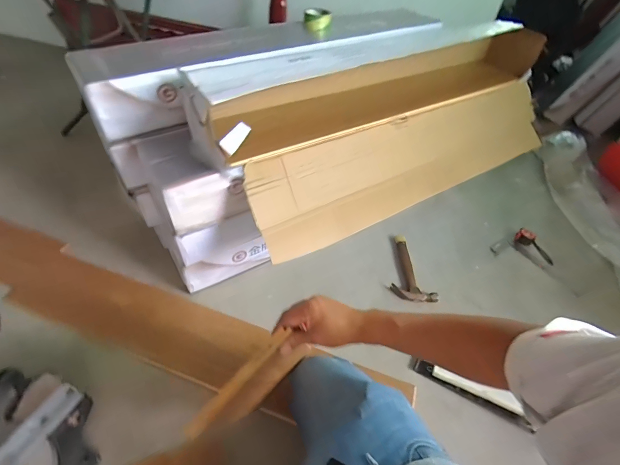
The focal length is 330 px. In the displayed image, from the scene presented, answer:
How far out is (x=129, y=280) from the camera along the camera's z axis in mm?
944

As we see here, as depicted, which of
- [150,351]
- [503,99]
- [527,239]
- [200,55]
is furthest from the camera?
[527,239]

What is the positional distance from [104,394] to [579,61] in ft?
9.088

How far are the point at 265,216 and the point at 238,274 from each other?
35.2cm

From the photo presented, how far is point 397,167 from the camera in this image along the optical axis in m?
1.012

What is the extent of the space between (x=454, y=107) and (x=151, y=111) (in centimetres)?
93.0

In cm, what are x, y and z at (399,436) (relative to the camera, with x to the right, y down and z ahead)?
(15.4, 35.0, 56.0)

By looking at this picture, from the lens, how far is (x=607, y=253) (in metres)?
1.253

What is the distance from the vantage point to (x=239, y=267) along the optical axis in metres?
1.052

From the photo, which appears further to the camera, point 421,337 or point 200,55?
point 200,55

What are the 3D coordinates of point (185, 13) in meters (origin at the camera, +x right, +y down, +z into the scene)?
(-0.597, -1.051, 1.565)

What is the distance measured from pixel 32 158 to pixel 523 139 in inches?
81.48

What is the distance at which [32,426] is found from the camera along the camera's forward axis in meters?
0.697

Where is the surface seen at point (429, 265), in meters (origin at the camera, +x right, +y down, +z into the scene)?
(0.428, 0.117, 1.168)

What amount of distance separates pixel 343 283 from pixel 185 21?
4.884ft

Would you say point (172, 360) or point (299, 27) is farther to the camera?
point (299, 27)

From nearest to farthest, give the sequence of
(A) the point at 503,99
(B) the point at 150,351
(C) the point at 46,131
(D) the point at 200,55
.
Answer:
(B) the point at 150,351, (D) the point at 200,55, (A) the point at 503,99, (C) the point at 46,131

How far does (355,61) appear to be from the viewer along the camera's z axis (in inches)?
36.95

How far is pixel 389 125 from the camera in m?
0.954

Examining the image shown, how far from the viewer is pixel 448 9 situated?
1297 millimetres

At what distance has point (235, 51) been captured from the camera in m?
1.043

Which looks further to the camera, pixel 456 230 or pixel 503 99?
pixel 456 230

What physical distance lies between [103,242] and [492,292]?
1.739 metres
